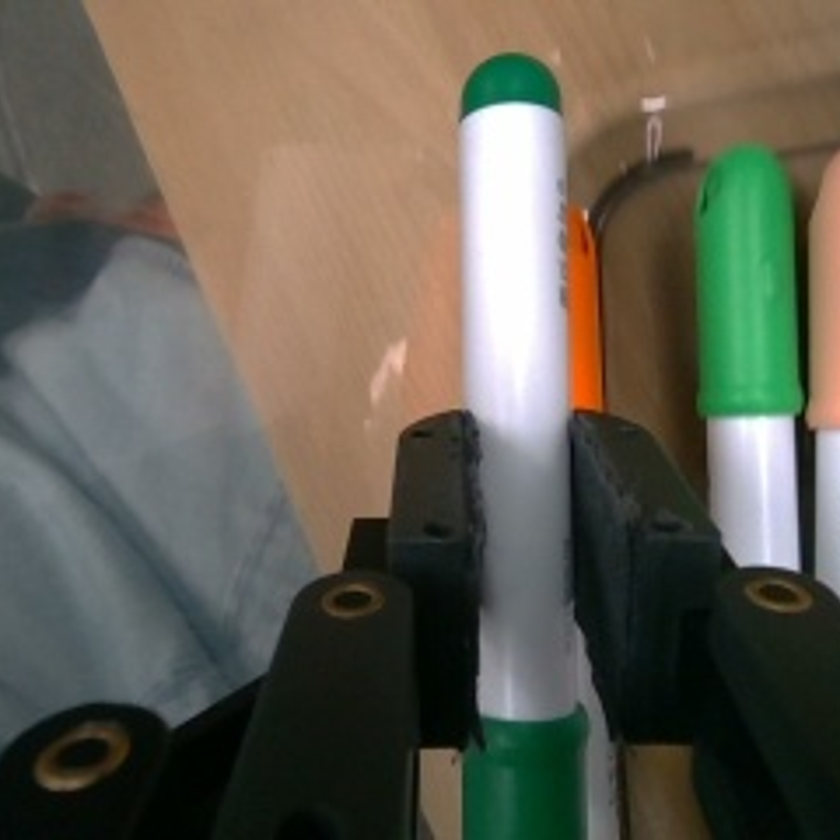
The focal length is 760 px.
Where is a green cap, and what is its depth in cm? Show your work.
Location: (747, 225)
Opposite edges: (750, 145), (750, 414)
Size in the image = 414 - 145 = 269 px
Actual size ≈ 4.7 cm
Depth = focal length · actual size / size in the image = 760 · 4.7 / 269 = 13.3 cm
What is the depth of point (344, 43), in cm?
17.9
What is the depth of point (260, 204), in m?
0.187
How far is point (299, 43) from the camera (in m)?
0.184
